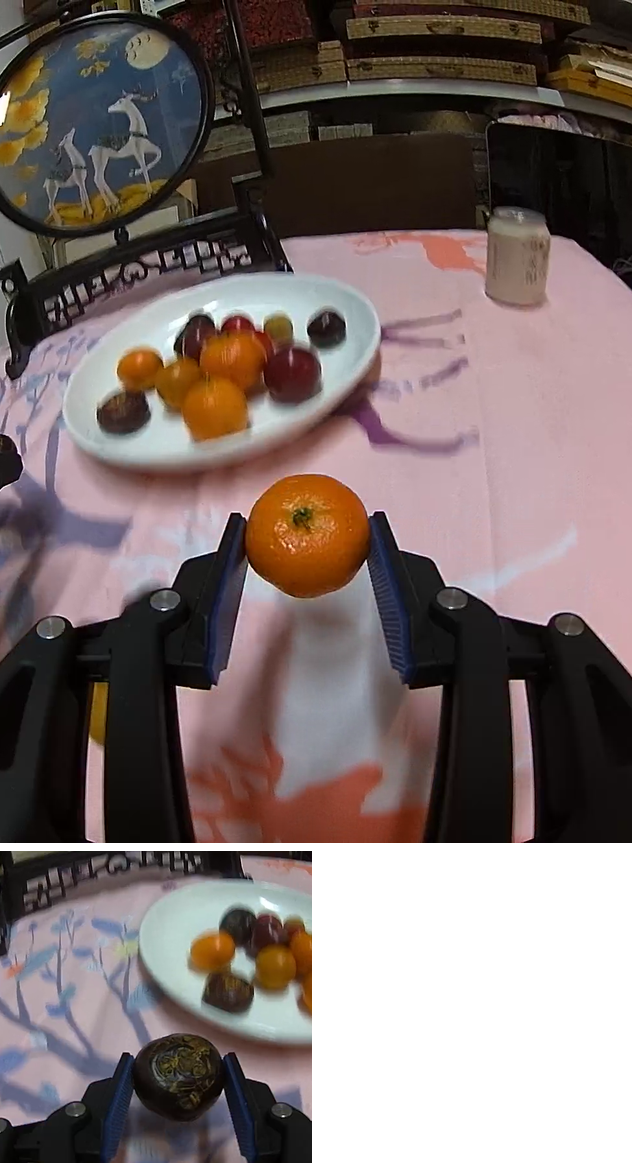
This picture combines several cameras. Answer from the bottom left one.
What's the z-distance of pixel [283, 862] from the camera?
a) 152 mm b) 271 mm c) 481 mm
c
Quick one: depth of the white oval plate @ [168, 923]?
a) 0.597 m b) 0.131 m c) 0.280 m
c
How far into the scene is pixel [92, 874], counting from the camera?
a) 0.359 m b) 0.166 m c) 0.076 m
a
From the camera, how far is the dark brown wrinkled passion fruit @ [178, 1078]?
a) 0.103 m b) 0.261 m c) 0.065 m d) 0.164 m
a
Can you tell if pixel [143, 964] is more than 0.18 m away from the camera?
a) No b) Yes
b
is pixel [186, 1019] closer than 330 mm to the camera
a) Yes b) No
a
